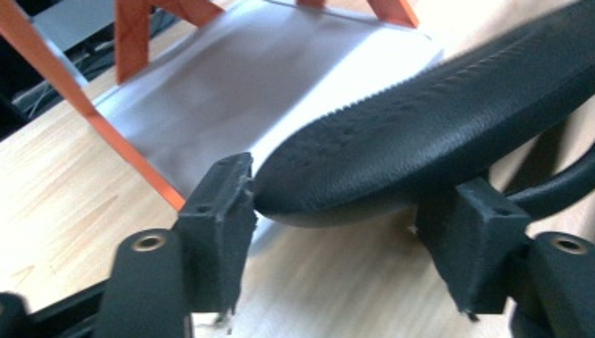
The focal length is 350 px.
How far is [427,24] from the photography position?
0.31 metres

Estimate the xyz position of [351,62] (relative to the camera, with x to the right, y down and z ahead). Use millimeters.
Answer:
(45, -88, 284)

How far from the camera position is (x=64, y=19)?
58.40 inches

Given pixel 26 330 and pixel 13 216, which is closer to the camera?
pixel 26 330

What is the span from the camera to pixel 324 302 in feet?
0.59

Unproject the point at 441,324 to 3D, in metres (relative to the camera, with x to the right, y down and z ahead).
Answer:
(0.068, 0.073, 0.159)

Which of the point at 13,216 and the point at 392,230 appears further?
the point at 13,216

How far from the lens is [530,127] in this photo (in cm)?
8.6

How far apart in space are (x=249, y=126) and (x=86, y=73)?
5.643 ft

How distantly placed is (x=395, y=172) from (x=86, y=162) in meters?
0.31

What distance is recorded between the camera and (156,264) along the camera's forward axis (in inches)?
2.57

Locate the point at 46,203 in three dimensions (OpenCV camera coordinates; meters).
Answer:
(-0.205, 0.029, 0.285)

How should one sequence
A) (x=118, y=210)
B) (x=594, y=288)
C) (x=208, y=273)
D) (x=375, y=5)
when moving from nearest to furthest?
1. (x=594, y=288)
2. (x=208, y=273)
3. (x=118, y=210)
4. (x=375, y=5)

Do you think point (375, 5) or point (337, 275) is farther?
point (375, 5)

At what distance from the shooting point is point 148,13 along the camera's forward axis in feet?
1.14

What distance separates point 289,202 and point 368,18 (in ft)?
0.90

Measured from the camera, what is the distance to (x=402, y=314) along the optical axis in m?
0.17

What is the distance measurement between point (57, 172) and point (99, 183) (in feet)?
0.18

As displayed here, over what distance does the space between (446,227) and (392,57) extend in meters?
0.22

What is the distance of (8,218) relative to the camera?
0.937 ft

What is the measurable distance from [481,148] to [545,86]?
0.03 meters

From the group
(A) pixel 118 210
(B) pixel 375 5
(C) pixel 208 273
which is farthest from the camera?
(B) pixel 375 5

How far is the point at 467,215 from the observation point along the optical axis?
0.08m
